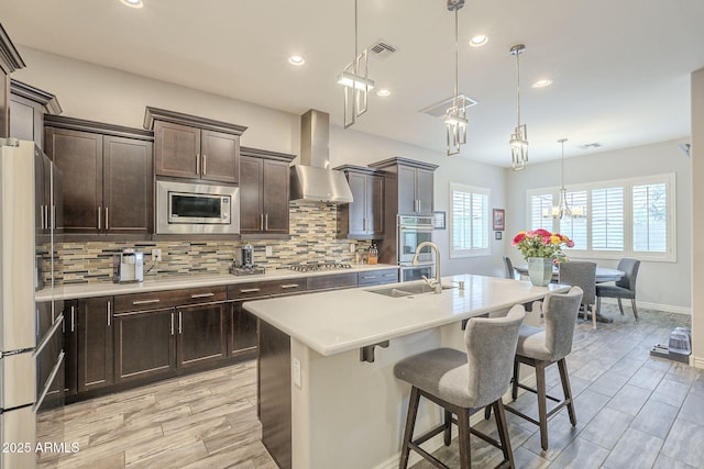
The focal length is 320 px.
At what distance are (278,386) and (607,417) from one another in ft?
7.99

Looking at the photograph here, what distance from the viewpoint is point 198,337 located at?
311cm

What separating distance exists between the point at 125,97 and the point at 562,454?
4.68m

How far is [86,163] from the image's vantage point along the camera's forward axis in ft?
9.29

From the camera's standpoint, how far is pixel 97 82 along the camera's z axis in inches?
123

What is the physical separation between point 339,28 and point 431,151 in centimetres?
404

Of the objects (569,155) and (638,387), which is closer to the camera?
(638,387)

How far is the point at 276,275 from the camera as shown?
3672mm

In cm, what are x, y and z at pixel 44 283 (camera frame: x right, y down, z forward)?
(-168, 27, 177)

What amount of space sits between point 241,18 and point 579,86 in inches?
139

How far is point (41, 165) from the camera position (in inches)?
69.0

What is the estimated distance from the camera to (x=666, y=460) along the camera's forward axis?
1.96m

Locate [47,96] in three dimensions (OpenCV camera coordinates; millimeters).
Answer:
(-2334, -1064, 2486)

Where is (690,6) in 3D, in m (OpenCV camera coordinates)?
(2.42, -1.64, 2.32)

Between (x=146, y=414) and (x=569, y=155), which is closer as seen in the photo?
(x=146, y=414)

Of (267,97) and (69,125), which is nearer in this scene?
(69,125)

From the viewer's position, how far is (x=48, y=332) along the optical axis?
6.12 feet

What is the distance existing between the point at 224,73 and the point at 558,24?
118 inches

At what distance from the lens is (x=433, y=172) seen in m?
5.81

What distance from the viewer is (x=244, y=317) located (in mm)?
3377

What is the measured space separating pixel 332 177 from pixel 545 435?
3374 mm

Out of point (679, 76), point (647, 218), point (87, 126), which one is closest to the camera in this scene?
point (87, 126)

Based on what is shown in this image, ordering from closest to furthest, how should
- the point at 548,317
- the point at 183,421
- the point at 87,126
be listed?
the point at 548,317 → the point at 183,421 → the point at 87,126
